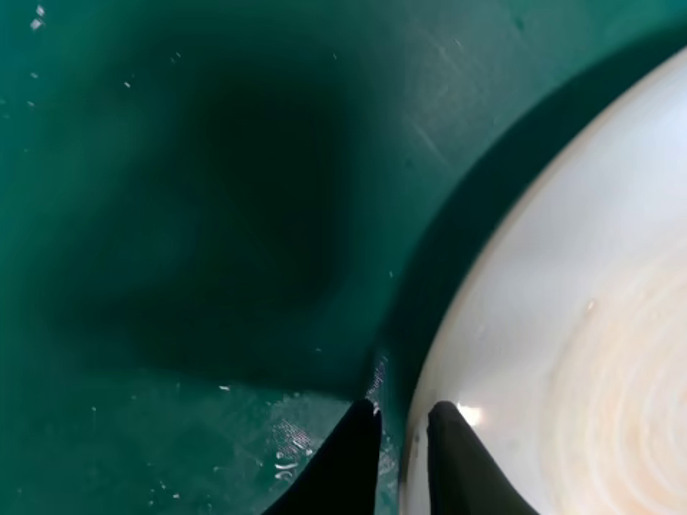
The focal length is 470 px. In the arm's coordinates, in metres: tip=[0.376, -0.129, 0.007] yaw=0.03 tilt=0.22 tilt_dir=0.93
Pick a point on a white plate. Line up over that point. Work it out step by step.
White plate: pixel (646, 356)
Where the gripper would land: (395, 400)
Gap right in the picture ~ 0.057 m
Gap up in the picture ~ 0.008 m
Picture right, in the arm's axes = (cos(yaw), sin(yaw)) = (cos(0.03), sin(0.03)) = (1.000, 0.030)
Picture up, in the arm's axes = (-sin(yaw), cos(yaw)) = (-0.030, 1.000)
Move = gap right * picture right + gap up * picture up = 0.057 * (1.000, 0.030) + 0.008 * (-0.030, 1.000) = (0.057, 0.010) m
Goal = tip + move = (0.376, -0.129) + (0.057, 0.010) = (0.433, -0.119) m
Length of the move = sqrt(0.057**2 + 0.010**2) = 0.058 m
Lined up before moving (within 0.02 m)? 0.058 >= 0.02, so no
